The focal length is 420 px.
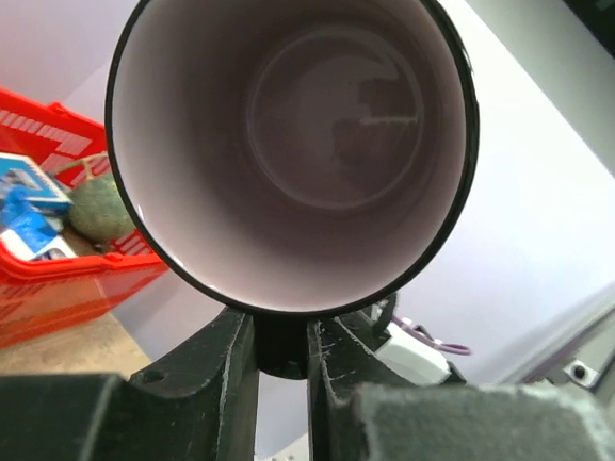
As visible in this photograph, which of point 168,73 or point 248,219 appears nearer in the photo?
point 168,73

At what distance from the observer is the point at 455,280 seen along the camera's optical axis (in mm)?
815

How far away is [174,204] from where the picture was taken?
0.12 meters

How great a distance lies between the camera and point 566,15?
2064mm

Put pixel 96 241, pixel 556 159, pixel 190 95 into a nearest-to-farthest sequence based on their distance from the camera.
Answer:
pixel 190 95, pixel 96 241, pixel 556 159

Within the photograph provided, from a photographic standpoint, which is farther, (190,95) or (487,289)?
(487,289)

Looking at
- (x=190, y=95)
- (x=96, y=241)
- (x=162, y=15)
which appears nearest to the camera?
(x=162, y=15)

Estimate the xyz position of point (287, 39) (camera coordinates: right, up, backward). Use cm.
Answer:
(-0.7, 6.6, -14.3)

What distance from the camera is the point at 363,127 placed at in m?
0.15

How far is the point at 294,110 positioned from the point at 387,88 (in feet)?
0.11

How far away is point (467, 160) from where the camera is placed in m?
0.09

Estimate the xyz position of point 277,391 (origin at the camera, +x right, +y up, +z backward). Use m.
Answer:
(-0.063, -0.340, -0.881)

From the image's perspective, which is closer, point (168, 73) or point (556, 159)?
point (168, 73)

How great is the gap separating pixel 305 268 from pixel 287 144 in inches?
2.13

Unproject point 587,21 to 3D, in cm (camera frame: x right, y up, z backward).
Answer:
(143.7, 107.1, -209.1)

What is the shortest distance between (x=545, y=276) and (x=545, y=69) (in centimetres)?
173.2

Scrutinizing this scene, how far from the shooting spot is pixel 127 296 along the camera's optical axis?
757 mm

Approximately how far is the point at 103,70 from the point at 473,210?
80.5cm

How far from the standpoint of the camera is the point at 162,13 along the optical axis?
0.11 meters

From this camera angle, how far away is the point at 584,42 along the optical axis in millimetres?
2068

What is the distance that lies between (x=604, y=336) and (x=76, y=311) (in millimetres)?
945

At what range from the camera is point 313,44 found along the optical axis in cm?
14.4

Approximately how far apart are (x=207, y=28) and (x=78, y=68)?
0.86 meters
